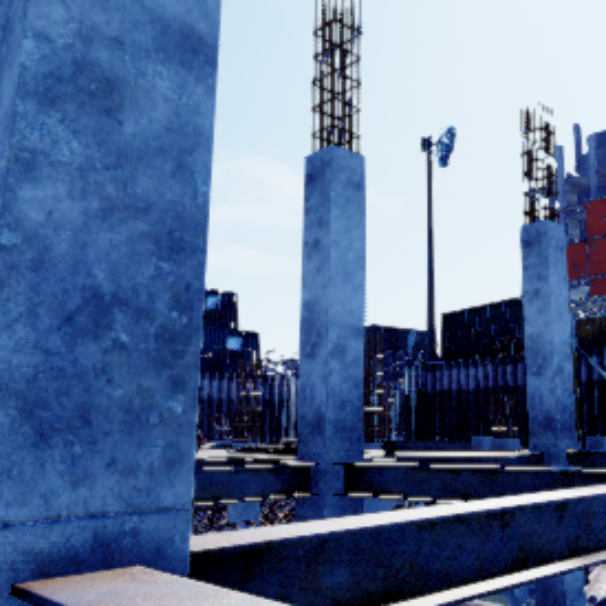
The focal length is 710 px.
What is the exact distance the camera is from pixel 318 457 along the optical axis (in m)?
8.92

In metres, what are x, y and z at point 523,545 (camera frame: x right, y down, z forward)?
(1.18, 1.28, 3.61)

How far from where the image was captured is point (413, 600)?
10.2ft

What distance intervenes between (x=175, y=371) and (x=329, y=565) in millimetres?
1131

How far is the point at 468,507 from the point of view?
335cm

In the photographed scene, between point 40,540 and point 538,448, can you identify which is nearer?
point 40,540

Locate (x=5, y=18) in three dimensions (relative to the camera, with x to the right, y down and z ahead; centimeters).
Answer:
(-89, -89, 238)

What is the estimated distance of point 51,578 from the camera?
205cm

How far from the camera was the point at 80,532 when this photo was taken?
82.9 inches

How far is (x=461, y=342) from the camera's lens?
32.1 metres

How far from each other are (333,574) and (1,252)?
1738 mm

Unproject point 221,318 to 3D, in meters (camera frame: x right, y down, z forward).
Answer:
(-4.25, 0.83, 42.57)

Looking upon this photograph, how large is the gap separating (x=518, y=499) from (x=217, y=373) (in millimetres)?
33108

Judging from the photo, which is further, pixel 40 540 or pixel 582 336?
pixel 582 336

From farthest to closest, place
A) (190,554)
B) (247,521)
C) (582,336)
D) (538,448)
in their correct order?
(582,336) → (247,521) → (538,448) → (190,554)

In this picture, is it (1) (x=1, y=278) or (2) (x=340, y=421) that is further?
(2) (x=340, y=421)

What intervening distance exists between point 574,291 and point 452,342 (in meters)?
45.2

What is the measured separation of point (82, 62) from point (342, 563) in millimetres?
2071

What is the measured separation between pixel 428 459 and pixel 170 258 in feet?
27.9

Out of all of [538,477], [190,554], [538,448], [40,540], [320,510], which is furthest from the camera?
[538,448]

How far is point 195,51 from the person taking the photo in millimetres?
2509

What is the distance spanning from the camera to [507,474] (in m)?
6.86

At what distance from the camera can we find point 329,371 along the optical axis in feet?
29.5
